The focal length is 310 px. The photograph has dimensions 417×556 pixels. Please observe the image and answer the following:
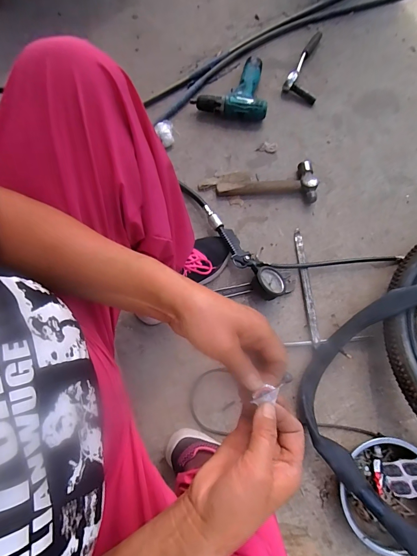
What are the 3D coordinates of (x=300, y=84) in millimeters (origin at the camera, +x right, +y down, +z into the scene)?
(258, -540, 879)

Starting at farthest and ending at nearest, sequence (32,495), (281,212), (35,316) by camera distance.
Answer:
(281,212) → (35,316) → (32,495)

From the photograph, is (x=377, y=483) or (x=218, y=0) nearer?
(x=377, y=483)

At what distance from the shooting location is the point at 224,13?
972 mm

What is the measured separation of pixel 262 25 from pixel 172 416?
1122mm

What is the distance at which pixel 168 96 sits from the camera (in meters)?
0.856

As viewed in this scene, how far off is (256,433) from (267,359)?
2.54 inches

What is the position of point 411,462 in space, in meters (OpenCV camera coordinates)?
(0.375, 0.341, 0.581)

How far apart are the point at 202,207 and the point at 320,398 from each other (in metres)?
0.504

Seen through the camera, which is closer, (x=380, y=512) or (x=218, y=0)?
(x=380, y=512)

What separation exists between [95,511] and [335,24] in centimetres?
129.6

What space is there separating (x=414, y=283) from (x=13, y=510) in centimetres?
73.1

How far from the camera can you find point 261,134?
84.1cm

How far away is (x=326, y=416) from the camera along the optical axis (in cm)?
66.1

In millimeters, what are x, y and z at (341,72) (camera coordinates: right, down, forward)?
(381, -589, 904)

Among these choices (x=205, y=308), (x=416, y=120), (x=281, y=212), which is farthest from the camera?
(x=416, y=120)

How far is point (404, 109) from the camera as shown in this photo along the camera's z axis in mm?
884

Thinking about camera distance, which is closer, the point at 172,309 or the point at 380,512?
the point at 172,309

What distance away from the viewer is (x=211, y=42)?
93.6 centimetres

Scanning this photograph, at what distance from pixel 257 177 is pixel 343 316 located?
401mm

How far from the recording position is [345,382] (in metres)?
0.679

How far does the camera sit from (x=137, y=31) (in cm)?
92.9

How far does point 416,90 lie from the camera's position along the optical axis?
900mm
